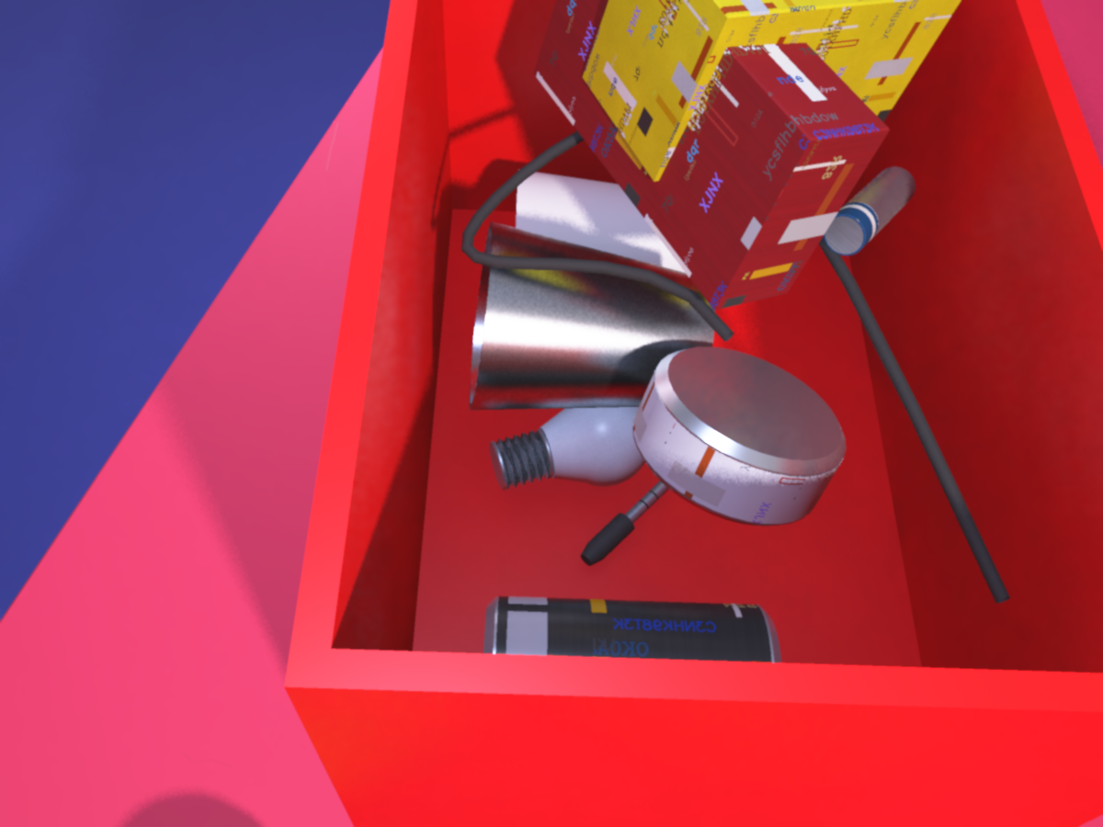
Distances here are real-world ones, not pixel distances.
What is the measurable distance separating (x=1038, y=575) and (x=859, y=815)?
0.111 metres

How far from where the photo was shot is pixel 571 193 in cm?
56.5

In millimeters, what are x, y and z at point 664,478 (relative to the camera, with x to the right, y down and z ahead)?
(45, 26, 432)

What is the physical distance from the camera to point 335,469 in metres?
0.303

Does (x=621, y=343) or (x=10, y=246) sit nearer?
(x=621, y=343)

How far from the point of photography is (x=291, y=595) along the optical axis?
0.515 metres

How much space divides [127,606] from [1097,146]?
655 mm

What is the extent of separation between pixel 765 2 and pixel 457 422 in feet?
0.884

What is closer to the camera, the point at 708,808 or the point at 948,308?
the point at 708,808

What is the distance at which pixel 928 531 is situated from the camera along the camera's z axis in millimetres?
504

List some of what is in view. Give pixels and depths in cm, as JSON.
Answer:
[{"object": "box", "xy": [730, 157], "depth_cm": 40.0}, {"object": "battery", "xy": [869, 210], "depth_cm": 45.1}]

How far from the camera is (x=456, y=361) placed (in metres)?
0.591

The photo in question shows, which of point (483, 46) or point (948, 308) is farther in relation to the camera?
point (483, 46)

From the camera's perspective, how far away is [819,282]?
0.633 metres

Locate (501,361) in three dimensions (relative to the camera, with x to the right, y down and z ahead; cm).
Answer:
(-2.2, -2.2, 46.5)

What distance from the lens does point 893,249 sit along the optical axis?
22.34 inches

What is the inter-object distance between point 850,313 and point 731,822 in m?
0.330

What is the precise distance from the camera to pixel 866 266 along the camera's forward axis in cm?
61.2
